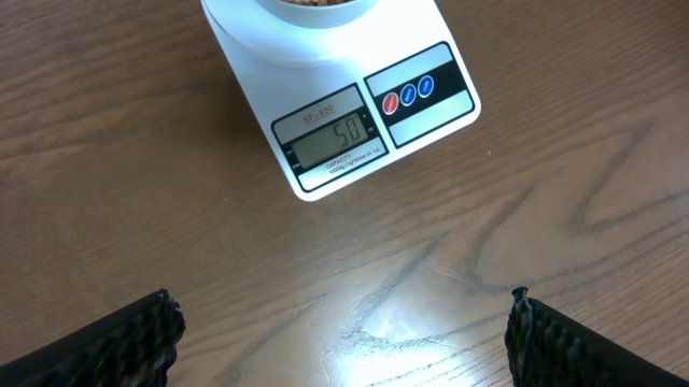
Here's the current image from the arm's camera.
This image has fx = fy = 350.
forward TCP travel left to the white scale seen at [350, 69]	0.189m.
left-right and up-down from the gripper's centerline to the white scale seen at [350, 69]	Right 0.002m, then up 0.043m.
